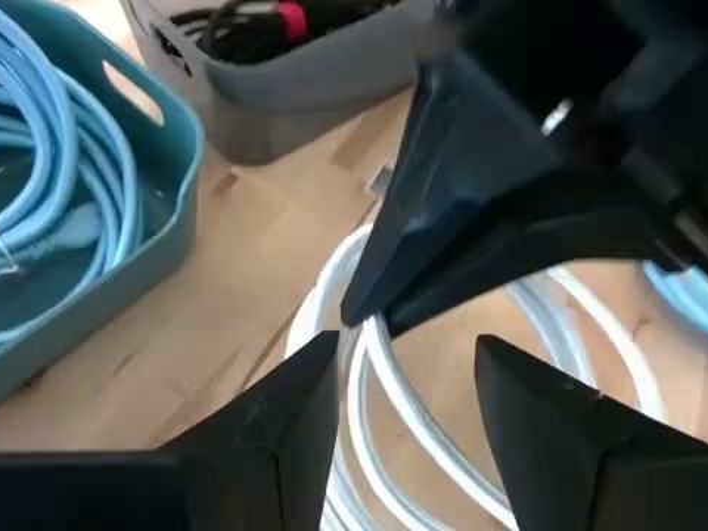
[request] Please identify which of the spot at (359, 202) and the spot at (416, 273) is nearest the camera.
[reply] spot at (416, 273)
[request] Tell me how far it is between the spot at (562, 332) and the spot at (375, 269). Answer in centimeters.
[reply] 10
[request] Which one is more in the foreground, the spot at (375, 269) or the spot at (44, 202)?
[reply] spot at (375, 269)
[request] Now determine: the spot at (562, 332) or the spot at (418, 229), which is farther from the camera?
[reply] spot at (562, 332)
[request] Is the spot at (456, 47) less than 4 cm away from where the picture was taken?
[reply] no
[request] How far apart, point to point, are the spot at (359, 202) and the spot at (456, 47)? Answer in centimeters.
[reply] 21
